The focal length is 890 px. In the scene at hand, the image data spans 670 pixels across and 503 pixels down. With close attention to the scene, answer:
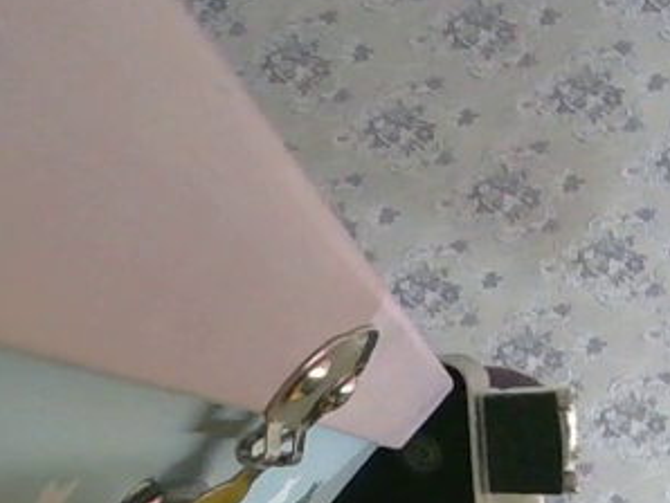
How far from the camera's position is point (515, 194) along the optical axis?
651 millimetres

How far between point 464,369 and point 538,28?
1.638 feet

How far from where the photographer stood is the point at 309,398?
0.08m

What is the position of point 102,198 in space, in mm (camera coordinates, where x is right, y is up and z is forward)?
(-12, 3, 46)

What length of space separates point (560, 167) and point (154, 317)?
62.4 centimetres

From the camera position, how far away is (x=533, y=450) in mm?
201

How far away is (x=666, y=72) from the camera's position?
2.149 ft

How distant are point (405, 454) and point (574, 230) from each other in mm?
479

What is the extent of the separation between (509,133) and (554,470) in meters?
0.47

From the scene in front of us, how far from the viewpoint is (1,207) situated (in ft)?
0.14

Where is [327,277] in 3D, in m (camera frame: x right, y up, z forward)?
(-0.001, -0.002, 0.069)

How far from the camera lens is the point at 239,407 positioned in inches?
2.86

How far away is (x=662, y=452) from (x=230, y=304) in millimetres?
654

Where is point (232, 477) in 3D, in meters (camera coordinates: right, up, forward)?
(-0.010, -0.023, 0.086)

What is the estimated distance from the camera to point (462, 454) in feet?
0.65

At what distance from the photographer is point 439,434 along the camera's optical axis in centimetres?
20.0

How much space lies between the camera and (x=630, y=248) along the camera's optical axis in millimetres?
653
